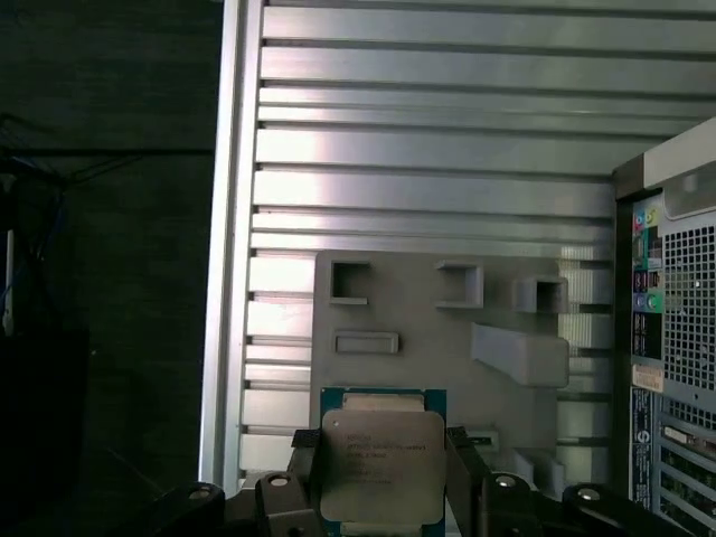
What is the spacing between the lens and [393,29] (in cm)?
41.7

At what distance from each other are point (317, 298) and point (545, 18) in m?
0.340

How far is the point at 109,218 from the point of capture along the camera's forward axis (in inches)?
49.96

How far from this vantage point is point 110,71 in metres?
1.308

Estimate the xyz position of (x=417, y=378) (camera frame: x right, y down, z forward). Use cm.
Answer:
(5.5, 9.3, 39.1)

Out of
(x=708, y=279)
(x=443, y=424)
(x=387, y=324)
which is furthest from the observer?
(x=387, y=324)

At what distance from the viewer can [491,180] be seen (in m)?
0.408

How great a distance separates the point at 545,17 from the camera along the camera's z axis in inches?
16.36

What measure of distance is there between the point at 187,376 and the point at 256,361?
3.061ft

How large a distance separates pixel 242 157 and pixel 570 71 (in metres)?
0.317

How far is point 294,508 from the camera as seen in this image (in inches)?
3.75

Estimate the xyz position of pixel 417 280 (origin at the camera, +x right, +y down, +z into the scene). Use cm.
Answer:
(5.5, 0.6, 39.7)

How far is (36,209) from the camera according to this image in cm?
120.3

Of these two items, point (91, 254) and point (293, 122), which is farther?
point (91, 254)

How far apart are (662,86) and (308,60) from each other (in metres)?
0.333

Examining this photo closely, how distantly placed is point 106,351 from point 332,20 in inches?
45.76

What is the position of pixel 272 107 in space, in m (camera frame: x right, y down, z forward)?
(-0.078, -0.155, 0.415)

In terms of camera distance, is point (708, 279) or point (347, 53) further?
point (347, 53)

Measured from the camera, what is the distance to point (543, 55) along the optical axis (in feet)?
1.358

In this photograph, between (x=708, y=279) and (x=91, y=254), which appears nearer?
(x=708, y=279)

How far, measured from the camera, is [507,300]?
0.395 m

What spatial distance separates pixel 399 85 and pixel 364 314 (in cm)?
21.7

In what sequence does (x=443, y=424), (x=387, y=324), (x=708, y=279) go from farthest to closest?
1. (x=387, y=324)
2. (x=708, y=279)
3. (x=443, y=424)
